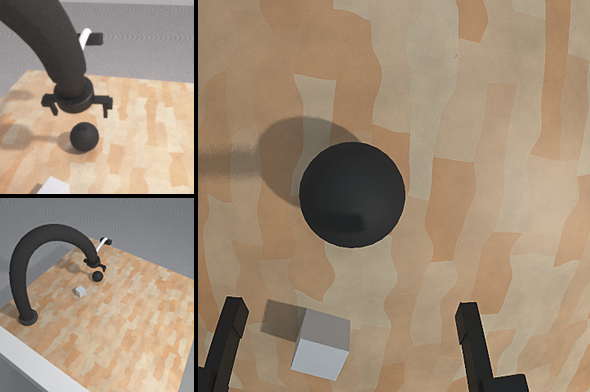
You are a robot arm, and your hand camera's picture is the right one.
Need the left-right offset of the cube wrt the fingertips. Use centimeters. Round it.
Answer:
Close to 3 cm to the left.
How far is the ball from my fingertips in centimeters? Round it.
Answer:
Roughly 6 cm.
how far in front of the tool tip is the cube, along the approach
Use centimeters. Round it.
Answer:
Roughly 4 cm ahead of the tips.
